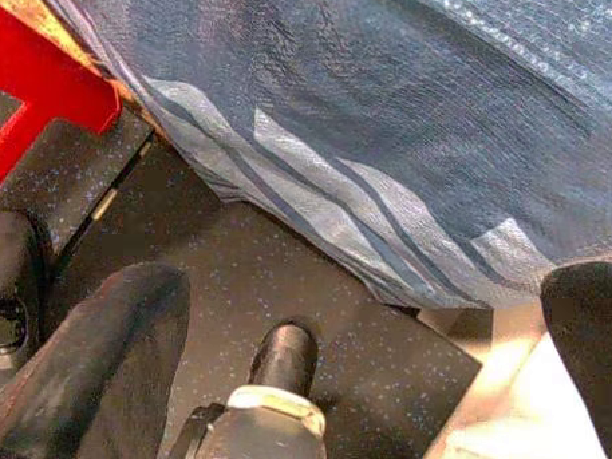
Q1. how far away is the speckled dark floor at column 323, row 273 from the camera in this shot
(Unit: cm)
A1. 63.7 cm

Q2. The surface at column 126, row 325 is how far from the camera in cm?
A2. 7.2 cm

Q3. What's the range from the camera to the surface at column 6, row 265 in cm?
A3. 60.0 cm

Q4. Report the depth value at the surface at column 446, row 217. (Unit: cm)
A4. 26.8 cm

